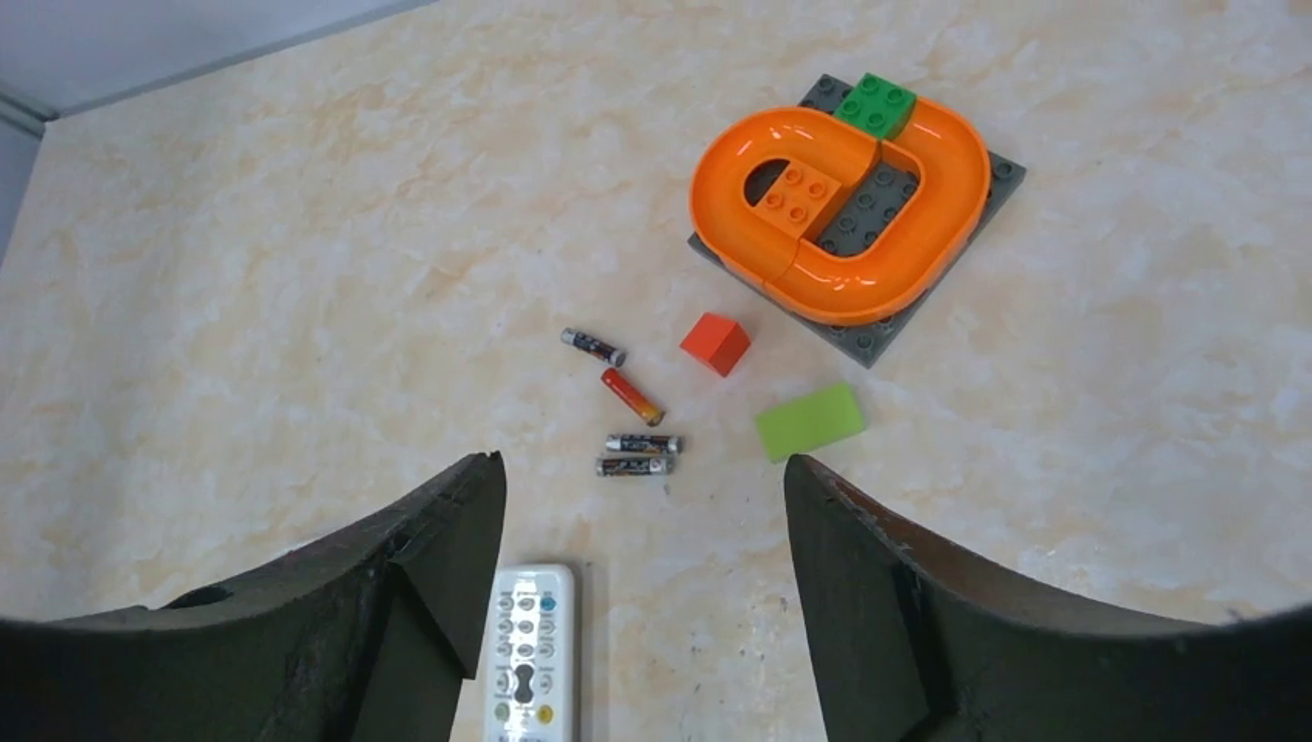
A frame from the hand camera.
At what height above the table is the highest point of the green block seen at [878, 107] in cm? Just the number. 3.3
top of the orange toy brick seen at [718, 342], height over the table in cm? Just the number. 3.2
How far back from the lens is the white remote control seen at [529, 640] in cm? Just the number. 34.5
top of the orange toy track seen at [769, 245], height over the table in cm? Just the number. 3.3
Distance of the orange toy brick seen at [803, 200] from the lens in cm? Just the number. 34.9
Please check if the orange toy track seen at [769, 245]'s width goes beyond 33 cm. no
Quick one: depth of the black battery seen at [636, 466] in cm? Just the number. 36.7
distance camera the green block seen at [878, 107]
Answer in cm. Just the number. 34.9
